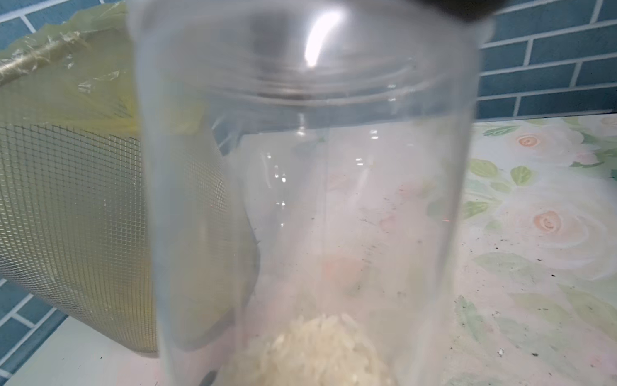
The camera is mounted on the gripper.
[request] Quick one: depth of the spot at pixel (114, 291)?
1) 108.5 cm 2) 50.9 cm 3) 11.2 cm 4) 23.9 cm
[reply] 4)
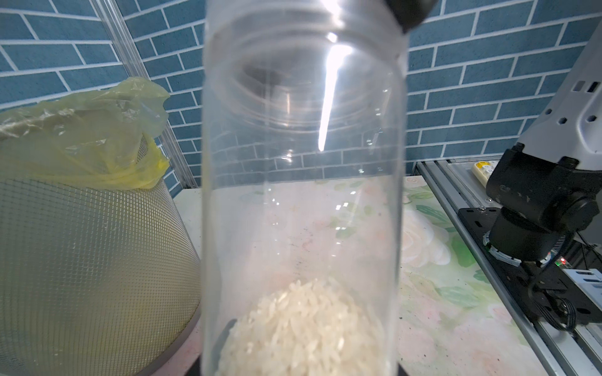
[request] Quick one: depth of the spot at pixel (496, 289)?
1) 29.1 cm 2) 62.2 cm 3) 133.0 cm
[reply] 1)
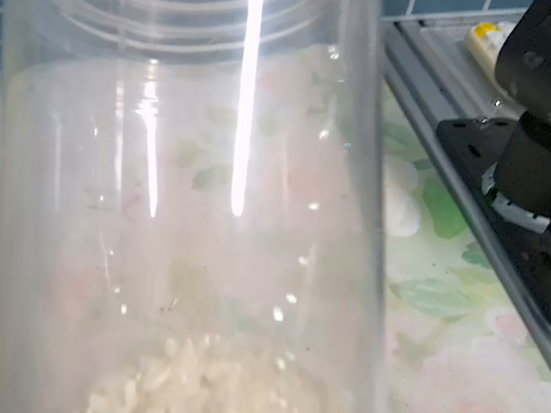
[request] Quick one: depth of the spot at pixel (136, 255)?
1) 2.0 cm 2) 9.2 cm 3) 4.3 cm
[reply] 2)
